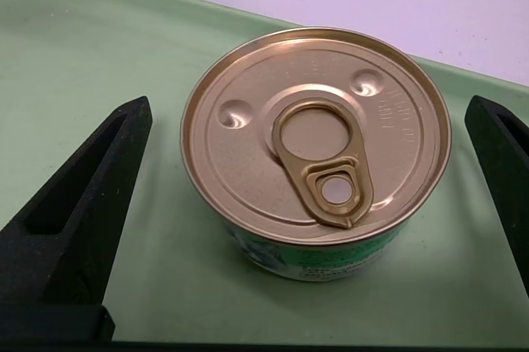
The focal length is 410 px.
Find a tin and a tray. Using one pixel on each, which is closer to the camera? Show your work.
Tin: pixel (317, 125), depth ≈ 10.2 cm
Tray: pixel (44, 41), depth ≈ 18.3 cm
Comparison: 10.2 < 18.3
Closer to the camera: tin
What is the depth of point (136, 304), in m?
0.119
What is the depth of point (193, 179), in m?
0.093
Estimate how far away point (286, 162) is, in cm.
9.4
